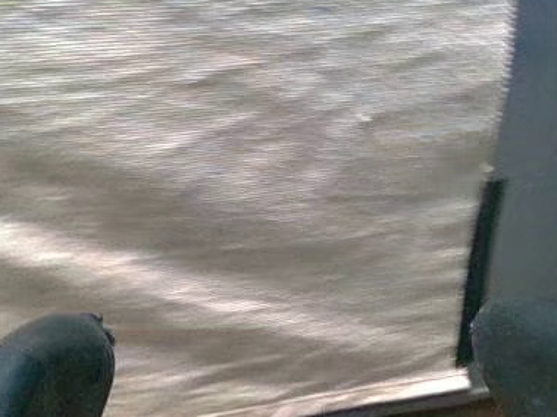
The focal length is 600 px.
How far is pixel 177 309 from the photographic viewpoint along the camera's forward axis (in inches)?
12.47

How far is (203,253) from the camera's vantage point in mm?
307

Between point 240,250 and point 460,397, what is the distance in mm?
176

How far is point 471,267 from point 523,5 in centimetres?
13.6

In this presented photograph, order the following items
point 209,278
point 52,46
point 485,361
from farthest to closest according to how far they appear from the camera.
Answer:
1. point 209,278
2. point 52,46
3. point 485,361

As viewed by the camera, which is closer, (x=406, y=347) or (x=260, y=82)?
(x=260, y=82)

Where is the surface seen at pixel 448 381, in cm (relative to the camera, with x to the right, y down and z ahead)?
(10.3, 10.5, 36.3)

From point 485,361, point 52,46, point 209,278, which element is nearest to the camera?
point 485,361

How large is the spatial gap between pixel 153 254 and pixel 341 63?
0.129m

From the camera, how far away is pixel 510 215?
0.337 meters

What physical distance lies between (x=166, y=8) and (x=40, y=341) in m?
0.211

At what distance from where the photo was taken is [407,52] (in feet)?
0.931

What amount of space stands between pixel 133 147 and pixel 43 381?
0.718 feet

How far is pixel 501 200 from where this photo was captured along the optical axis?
1.087 feet

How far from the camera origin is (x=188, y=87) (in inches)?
10.74

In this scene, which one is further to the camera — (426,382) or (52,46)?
(426,382)

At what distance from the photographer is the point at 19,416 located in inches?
2.49

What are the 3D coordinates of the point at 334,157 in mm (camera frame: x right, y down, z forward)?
(27, -24, 297)

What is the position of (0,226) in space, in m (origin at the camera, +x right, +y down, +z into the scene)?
(-0.135, 0.009, 0.286)

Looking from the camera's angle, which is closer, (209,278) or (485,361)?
(485,361)

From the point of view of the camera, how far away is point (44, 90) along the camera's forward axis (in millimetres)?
265

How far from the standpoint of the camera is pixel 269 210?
30.2 centimetres

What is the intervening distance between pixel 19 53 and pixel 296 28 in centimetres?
11.9
